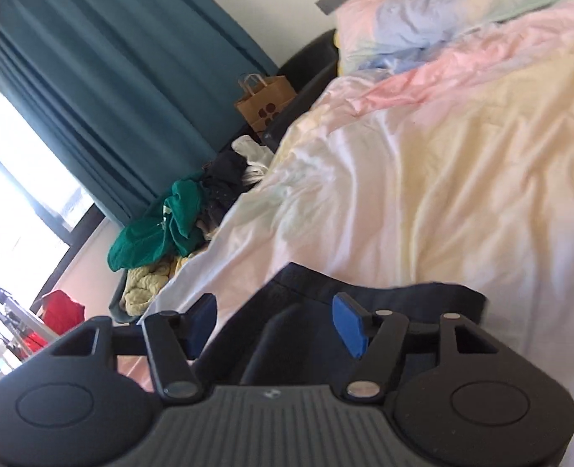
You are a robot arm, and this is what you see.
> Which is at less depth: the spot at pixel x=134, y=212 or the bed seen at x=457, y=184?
the bed seen at x=457, y=184
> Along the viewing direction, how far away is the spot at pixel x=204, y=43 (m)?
1.537 m
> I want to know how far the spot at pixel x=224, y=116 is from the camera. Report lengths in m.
1.622 m
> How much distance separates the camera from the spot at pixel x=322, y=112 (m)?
0.604 m
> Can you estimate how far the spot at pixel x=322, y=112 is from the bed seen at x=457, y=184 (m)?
0.406 m
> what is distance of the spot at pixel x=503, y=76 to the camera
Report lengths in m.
0.293 m
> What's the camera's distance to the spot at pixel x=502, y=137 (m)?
0.241 m
